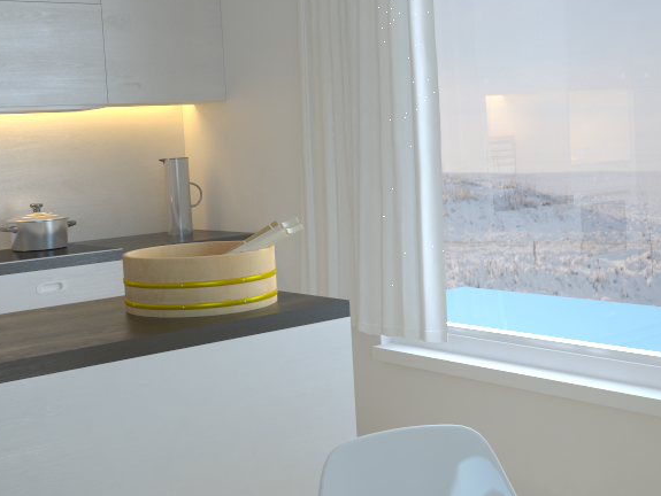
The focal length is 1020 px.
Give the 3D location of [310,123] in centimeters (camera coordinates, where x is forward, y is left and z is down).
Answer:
(404, 8, -50)

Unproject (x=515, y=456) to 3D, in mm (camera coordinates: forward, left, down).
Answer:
(3487, -616, 697)

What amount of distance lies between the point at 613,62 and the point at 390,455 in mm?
1985

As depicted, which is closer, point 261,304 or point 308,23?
point 261,304

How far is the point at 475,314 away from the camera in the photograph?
368 centimetres

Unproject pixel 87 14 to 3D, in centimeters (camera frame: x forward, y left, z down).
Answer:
(413, 100, -97)

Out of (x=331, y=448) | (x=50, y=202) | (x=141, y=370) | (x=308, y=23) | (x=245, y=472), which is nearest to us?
(x=141, y=370)

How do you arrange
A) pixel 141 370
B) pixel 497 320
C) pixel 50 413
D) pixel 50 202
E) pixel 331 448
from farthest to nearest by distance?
1. pixel 50 202
2. pixel 497 320
3. pixel 331 448
4. pixel 141 370
5. pixel 50 413

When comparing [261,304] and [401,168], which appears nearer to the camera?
[261,304]

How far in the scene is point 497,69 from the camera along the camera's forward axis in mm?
3477

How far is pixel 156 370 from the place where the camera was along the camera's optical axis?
6.98 ft

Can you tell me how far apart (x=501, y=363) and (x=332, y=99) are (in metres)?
1.18

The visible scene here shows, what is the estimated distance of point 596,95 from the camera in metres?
3.19

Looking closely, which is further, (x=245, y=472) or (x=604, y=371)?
(x=604, y=371)

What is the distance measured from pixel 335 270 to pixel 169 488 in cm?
188

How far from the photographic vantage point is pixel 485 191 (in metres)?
3.58

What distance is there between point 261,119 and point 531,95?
1396mm

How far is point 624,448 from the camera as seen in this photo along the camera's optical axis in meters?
3.15

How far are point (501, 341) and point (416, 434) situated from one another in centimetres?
210

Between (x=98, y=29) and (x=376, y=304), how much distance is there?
164 cm

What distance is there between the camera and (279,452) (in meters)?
2.35

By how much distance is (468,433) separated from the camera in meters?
1.56

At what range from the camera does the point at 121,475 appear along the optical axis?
82.1 inches
